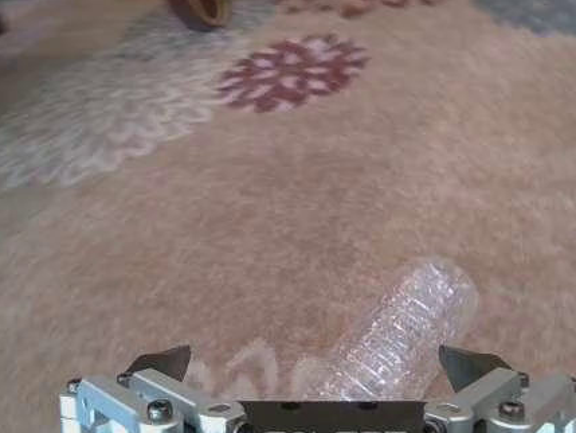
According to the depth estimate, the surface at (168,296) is 47.1 centimeters from the camera.
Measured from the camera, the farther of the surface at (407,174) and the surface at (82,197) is the surface at (82,197).
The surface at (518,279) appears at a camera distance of 39.0 centimeters.
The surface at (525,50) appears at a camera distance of 62.4 centimeters.
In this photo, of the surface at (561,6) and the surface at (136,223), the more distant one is the surface at (561,6).
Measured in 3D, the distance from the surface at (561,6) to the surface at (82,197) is 65.2 centimeters.
